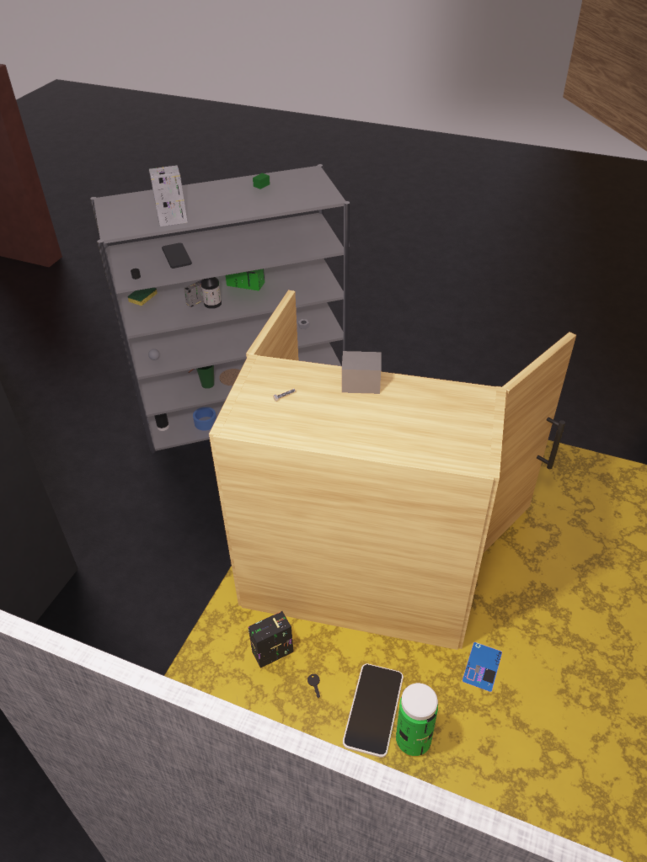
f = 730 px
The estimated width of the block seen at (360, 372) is 0.06 m.
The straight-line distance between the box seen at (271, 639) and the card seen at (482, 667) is 0.39 m.
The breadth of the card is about 0.05 m.
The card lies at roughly 1.34 m from the camera.
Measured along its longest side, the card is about 0.08 m.
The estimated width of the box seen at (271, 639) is 0.08 m.
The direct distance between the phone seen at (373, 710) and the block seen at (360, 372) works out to 0.59 m.
